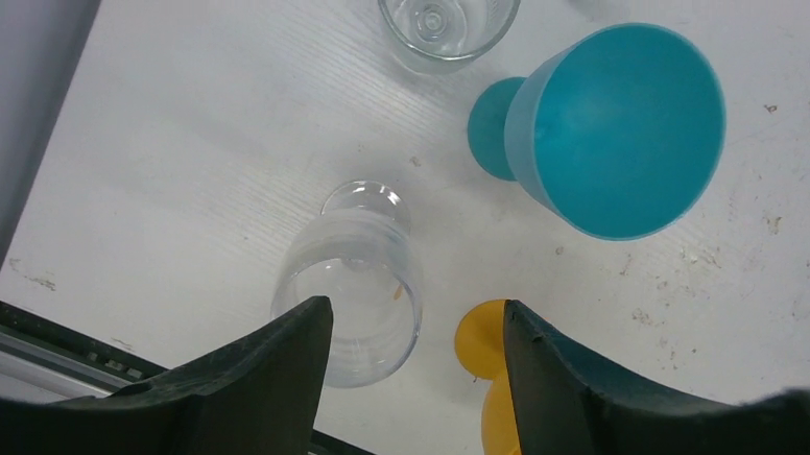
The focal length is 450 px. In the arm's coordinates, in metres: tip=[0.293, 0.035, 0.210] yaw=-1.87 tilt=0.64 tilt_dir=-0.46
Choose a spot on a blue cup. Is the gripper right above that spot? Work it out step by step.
Blue cup: pixel (598, 130)
Spot straight below the gripper: (397, 210)
Error right in the image ≈ 0.081 m
Error up in the image ≈ 0.057 m
Image right, in the arm's axes = (cos(yaw), sin(yaw)) = (cos(-1.87), sin(-1.87)) = (-0.295, -0.956)
Image up, in the arm's axes = (-sin(yaw), cos(yaw)) = (0.956, -0.295)
Move = error right * image right + error up * image up = 0.081 * (-0.295, -0.956) + 0.057 * (0.956, -0.295) = (0.031, -0.094) m
Target = tip + move = (0.293, 0.035) + (0.031, -0.094) = (0.324, -0.059) m
Length of the move = sqrt(0.031^2 + (-0.094)^2) = 0.099 m
Lined up (within 0.02 m)? 0.099 >= 0.02, so no
